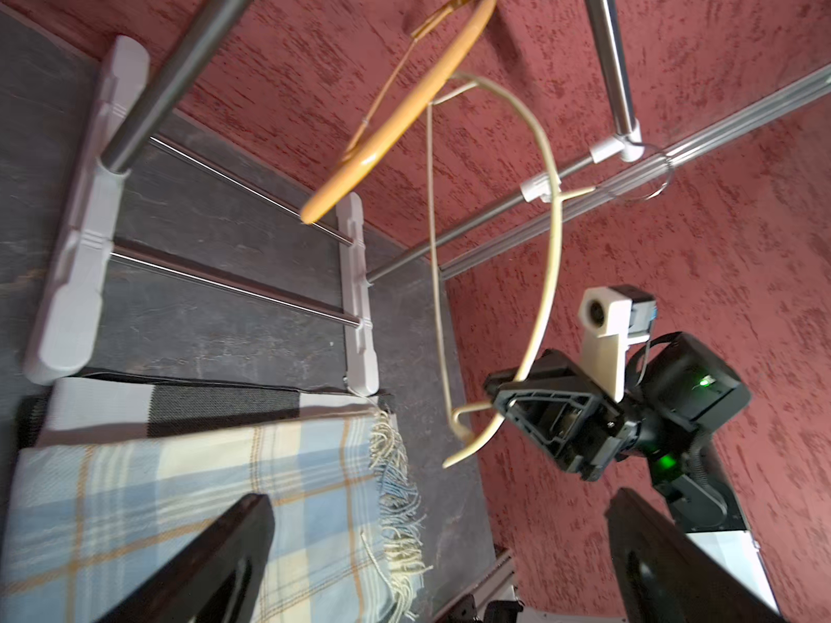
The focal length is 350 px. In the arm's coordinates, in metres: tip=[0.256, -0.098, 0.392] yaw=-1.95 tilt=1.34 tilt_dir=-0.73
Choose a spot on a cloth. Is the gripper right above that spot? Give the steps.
Cloth: at (107, 504)
Spot straight below the gripper: (36, 572)
Error right in the picture ≈ 0.023 m
Error up in the picture ≈ 0.046 m
Picture right, in the arm's axes = (cos(yaw), sin(yaw)) = (cos(-1.95), sin(-1.95)) = (-0.370, -0.929)
Picture up, in the arm's axes = (-sin(yaw), cos(yaw)) = (0.929, -0.370)
Move = error right × picture right + error up × picture up = 0.023 × (-0.370, -0.929) + 0.046 × (0.929, -0.370) = (0.034, -0.038) m
New position = tip + move = (0.256, -0.098) + (0.034, -0.038) = (0.290, -0.136) m
Distance to move = √(0.034² + (-0.038)²) = 0.051 m
Lined up (within 0.02 m)? 0.051 ≥ 0.02, so no
